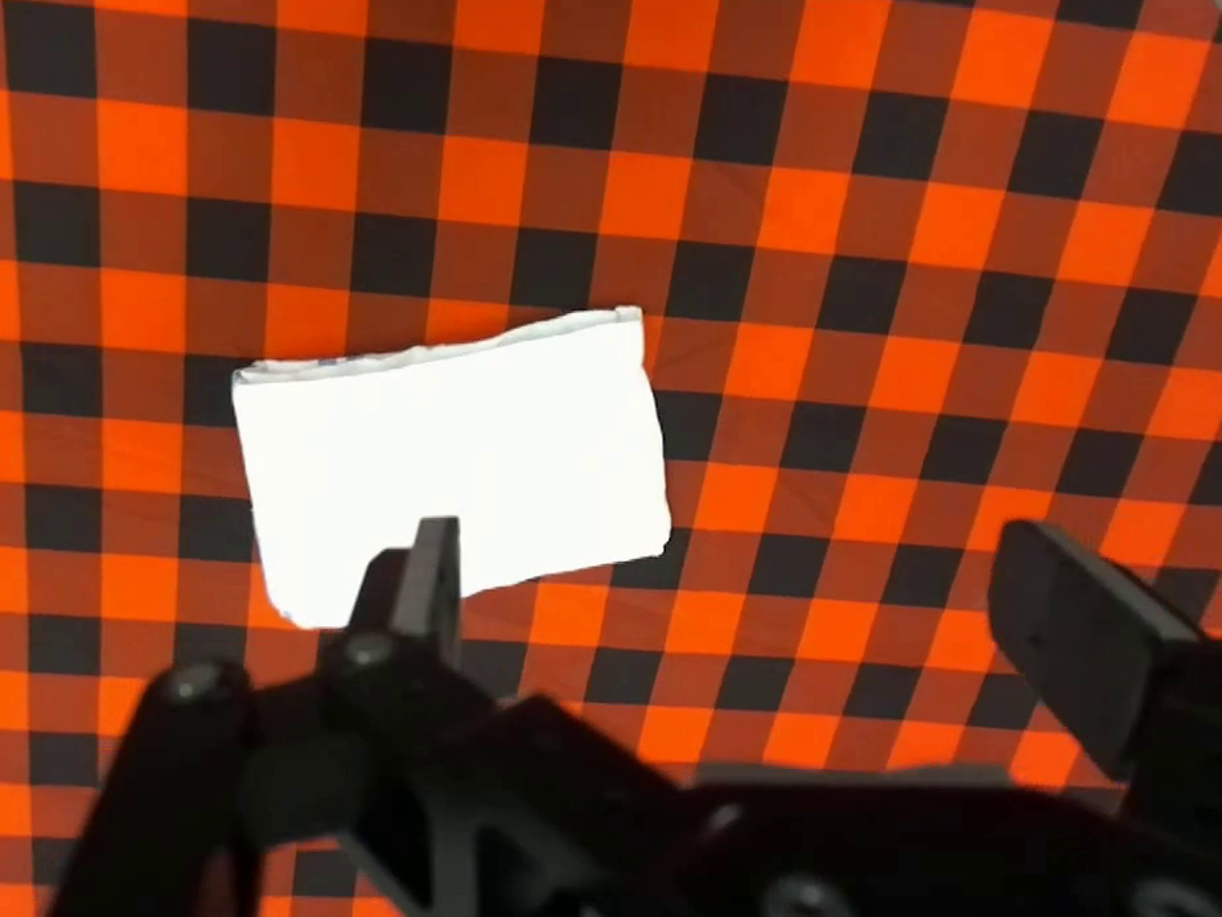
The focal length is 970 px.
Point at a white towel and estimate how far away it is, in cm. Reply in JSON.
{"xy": [494, 432], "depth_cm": 52.3}
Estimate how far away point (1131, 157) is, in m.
0.491
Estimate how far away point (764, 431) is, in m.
0.532
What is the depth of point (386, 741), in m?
0.102
